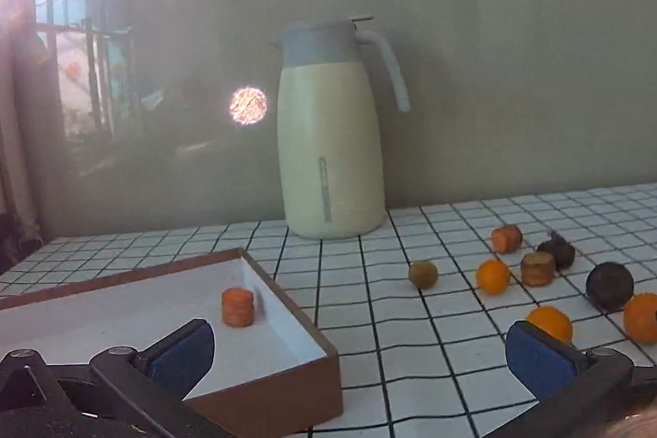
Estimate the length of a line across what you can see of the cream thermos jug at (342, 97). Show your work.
Physical size ≈ 26.7 cm
Edges: (340, 20), (347, 236)
Apparent size = √((347 − 340)² + (236 − 20)²) = 216 px
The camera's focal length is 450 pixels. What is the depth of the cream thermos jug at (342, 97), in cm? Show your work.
Distance from the camera = focal length × physical size ÷ apparent size = 450 × 26.7 ÷ 216 = 55.6 cm
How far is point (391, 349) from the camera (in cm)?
31.9
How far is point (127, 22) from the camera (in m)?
0.596
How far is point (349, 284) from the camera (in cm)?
43.2
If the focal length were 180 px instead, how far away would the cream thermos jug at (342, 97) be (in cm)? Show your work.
Distance from the camera = focal length × physical size ÷ apparent size = 180 × 26.7 ÷ 216 = 22.2 cm
